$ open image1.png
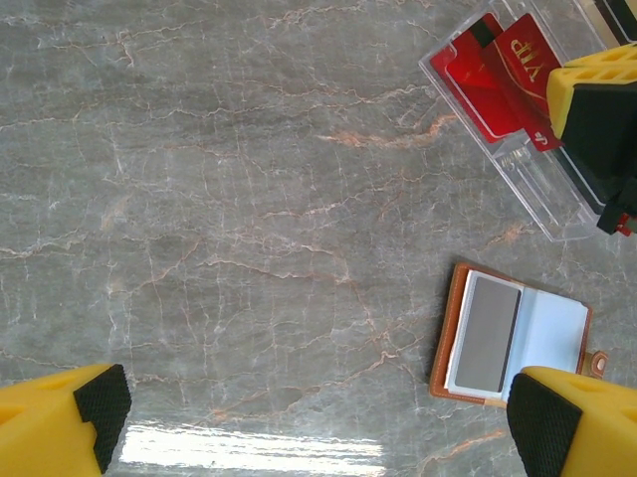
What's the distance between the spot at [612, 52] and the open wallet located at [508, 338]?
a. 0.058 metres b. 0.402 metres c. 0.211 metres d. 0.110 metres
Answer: c
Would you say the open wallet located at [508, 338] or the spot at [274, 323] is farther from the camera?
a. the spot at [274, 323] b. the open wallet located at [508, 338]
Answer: b
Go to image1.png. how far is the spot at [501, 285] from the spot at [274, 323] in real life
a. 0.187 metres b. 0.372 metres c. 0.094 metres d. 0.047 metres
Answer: a
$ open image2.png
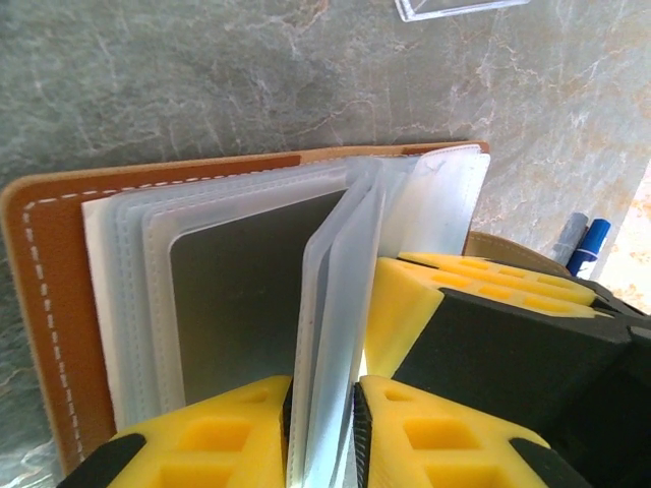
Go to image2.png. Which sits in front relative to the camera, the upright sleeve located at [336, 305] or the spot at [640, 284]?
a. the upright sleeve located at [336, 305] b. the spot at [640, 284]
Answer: a
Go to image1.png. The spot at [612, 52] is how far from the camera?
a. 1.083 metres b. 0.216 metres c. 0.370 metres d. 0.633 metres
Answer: b
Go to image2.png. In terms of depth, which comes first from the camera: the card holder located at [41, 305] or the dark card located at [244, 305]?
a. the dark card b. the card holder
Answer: b
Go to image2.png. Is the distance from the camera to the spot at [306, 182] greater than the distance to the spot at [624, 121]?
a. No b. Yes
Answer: a
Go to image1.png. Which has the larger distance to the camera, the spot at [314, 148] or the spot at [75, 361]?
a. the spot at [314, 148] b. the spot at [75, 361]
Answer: a
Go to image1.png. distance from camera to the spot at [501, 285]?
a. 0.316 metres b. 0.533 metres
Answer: a
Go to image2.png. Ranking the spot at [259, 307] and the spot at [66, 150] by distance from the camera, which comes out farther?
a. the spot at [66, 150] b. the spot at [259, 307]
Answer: b
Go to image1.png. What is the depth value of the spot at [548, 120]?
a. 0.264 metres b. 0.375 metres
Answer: a
